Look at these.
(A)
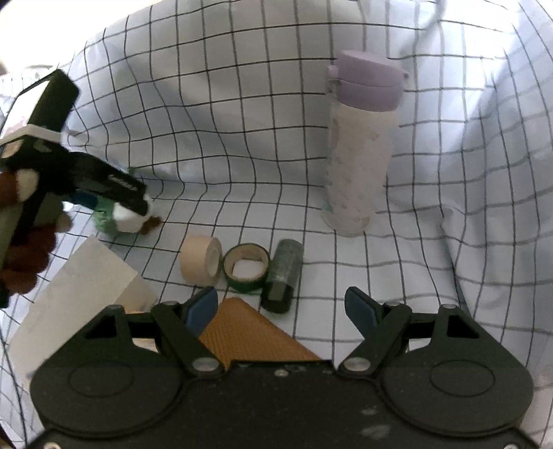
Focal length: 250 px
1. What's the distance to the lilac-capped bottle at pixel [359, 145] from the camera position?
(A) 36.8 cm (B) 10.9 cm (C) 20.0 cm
C
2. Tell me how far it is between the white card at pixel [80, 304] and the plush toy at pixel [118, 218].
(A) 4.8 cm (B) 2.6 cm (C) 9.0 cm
C
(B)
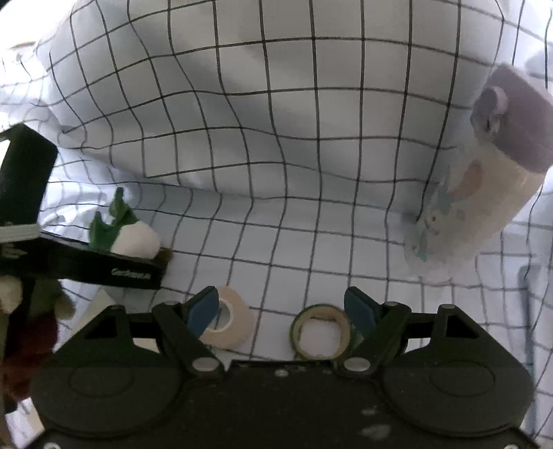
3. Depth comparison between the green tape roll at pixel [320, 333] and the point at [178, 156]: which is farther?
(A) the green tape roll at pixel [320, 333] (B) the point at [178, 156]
B
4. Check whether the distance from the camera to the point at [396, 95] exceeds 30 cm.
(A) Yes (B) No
B
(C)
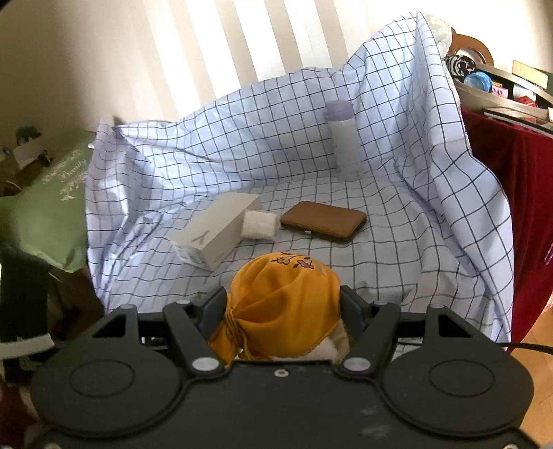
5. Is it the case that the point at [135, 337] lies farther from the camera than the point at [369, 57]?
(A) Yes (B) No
B
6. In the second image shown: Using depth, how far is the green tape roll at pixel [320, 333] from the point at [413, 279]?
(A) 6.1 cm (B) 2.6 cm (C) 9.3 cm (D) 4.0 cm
C
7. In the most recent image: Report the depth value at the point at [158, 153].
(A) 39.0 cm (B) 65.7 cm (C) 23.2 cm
B
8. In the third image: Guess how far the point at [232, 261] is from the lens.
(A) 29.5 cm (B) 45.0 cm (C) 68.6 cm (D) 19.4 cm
B
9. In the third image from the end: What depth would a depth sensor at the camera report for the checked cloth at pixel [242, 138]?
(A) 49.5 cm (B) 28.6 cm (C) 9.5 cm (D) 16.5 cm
B
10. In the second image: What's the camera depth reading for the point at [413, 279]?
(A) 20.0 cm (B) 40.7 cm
A
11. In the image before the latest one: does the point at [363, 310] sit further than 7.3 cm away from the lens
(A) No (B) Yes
B
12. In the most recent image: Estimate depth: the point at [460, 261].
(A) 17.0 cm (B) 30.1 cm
B
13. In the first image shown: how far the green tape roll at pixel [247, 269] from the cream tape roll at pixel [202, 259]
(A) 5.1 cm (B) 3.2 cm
A
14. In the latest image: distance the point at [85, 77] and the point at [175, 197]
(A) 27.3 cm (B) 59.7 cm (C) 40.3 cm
B
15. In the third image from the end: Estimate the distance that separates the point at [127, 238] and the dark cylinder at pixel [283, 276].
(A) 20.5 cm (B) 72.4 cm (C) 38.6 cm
A
